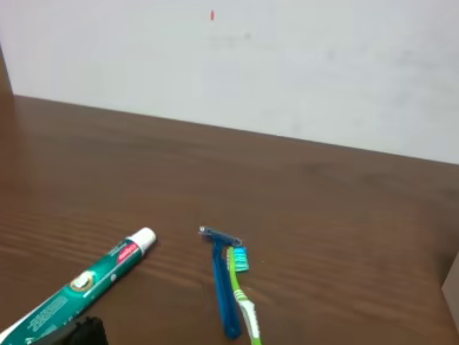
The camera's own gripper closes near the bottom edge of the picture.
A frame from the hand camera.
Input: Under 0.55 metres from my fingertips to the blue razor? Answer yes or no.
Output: yes
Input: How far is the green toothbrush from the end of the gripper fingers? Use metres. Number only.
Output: 0.196
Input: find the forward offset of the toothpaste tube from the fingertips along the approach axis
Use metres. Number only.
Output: 0.156
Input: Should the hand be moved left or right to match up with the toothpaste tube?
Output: left
